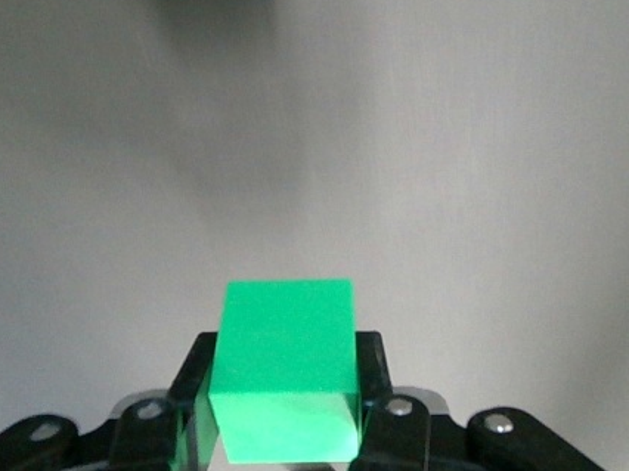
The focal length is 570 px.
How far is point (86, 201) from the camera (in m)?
0.247
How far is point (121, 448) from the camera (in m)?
0.104
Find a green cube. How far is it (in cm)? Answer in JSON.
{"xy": [287, 371], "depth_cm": 13.3}
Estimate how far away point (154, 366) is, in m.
0.345
